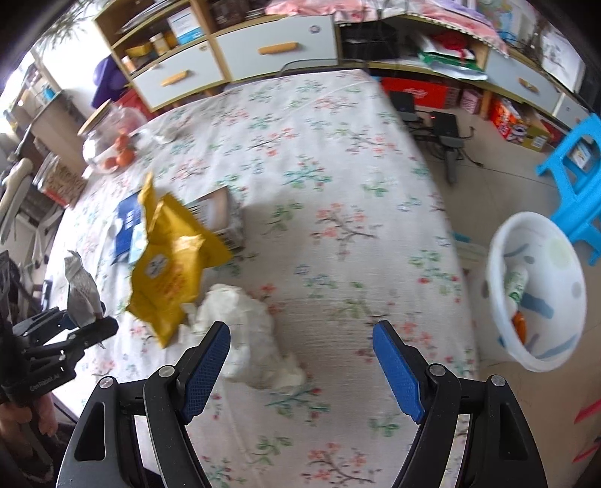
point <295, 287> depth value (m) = 0.183
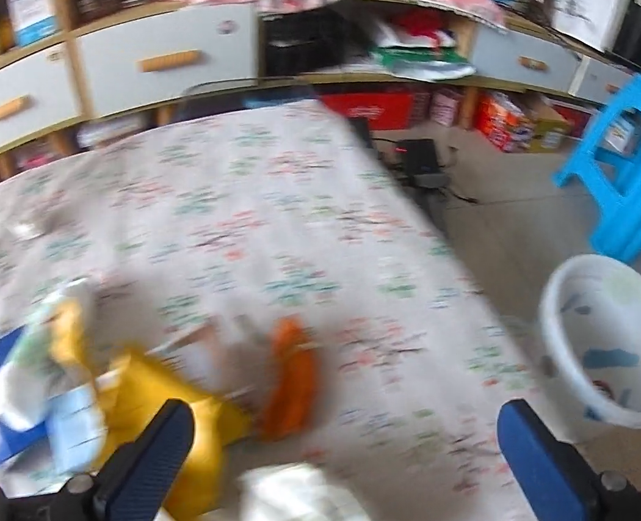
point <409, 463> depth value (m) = 0.188
